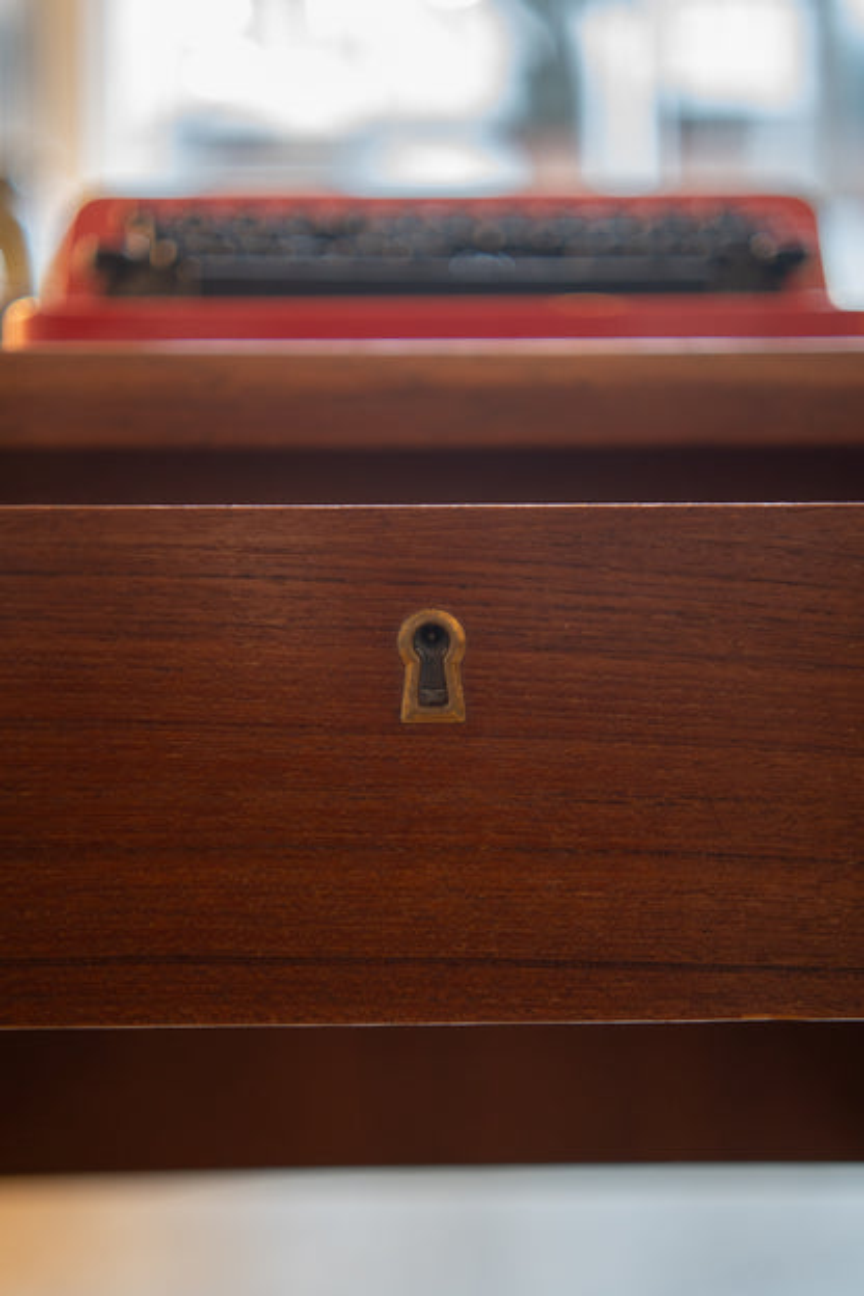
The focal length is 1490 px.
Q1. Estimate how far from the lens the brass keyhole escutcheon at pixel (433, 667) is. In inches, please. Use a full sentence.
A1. The distance between the lens and the brass keyhole escutcheon at pixel (433, 667) is 15.8 inches.

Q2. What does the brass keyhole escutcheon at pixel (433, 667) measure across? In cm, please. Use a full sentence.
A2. Side to side, the width of the brass keyhole escutcheon at pixel (433, 667) is about 1.4 centimetres.

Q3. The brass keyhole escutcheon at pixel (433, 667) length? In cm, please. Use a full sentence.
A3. At its longest, the brass keyhole escutcheon at pixel (433, 667) measures roughly 3.0 centimetres.

